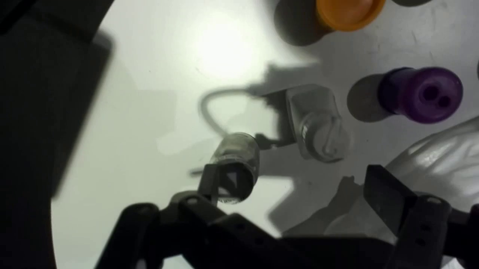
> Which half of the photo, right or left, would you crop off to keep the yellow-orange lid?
left
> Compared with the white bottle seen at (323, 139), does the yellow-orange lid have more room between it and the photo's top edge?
no
